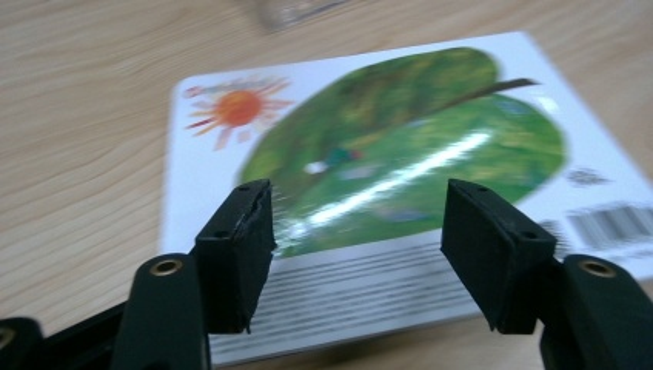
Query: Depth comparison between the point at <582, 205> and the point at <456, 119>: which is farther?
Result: The point at <456, 119>.
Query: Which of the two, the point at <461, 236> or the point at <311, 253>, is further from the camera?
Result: The point at <311, 253>.
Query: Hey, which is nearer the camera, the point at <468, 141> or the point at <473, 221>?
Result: The point at <473, 221>.
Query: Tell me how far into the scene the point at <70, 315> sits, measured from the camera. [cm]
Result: 12 cm.
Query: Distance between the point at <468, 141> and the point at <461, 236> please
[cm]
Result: 8 cm.
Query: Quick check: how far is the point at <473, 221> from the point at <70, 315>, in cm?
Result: 14 cm.
